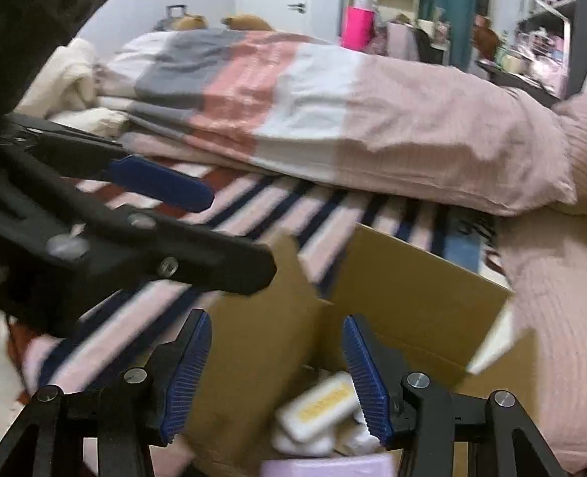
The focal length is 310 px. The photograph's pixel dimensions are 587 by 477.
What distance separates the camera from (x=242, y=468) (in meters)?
0.21

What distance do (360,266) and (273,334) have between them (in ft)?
0.26

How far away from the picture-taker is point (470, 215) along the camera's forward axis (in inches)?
21.98

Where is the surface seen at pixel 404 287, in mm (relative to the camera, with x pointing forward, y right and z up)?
(213, 80, -35)

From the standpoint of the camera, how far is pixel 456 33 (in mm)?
1910

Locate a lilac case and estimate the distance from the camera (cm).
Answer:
[327,476], 19.0 cm

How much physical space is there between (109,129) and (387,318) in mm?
719

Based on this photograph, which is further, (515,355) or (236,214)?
(236,214)

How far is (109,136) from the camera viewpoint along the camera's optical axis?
0.63 metres

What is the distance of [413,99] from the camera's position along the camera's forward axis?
507 mm

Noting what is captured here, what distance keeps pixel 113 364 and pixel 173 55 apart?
27.93 inches

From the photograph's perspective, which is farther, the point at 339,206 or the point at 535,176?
the point at 339,206

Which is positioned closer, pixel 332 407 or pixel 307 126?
pixel 332 407

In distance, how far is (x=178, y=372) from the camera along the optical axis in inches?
3.10

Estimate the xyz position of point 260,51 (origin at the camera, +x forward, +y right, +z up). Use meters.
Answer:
(0.640, -0.071, 0.443)

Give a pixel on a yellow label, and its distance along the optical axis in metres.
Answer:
(322, 402), 0.236 metres

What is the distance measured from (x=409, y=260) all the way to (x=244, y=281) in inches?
5.60

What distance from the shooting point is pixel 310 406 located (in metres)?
0.23

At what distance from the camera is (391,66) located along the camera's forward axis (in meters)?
0.58
